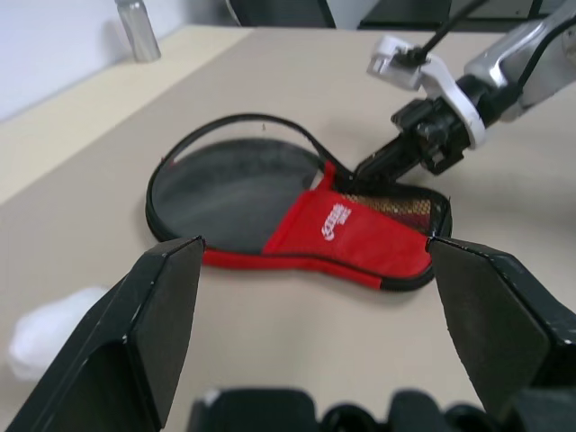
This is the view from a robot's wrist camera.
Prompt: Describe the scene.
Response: A red and black case with a mesh section lies on a beige tabletop, with another robotic gripper touching it from the right. A white object sits at the left, and a metallic cylinder stands near the back. Dark gripper fingers frame the bottom of the view.

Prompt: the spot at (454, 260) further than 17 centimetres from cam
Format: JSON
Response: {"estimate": false}

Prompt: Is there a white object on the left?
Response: Yes, there is a white object on the left side of the table.

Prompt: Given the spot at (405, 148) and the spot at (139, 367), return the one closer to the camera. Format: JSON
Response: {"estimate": "spot at (139, 367)"}

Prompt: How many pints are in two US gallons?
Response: There are 16 US pints in two US gallons.

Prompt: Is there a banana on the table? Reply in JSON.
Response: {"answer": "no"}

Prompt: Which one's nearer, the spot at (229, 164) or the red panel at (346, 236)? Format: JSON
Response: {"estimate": "red panel at (346, 236)"}

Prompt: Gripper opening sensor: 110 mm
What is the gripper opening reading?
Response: 110 mm

